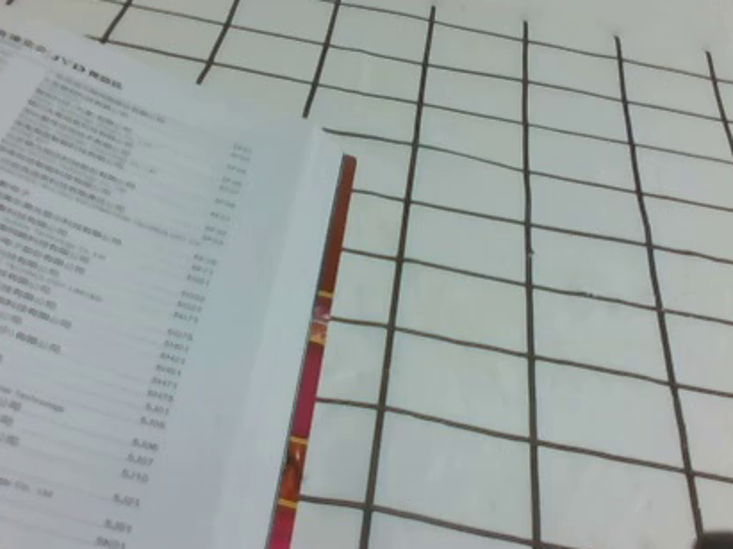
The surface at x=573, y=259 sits forty-one centimetres from the camera.
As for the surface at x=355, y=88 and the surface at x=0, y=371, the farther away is the surface at x=355, y=88.
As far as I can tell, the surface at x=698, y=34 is fifty-six centimetres from the camera.
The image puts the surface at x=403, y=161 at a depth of forty-four centimetres.
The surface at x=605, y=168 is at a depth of forty-seven centimetres.
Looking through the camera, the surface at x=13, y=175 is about thirty-seven centimetres away.
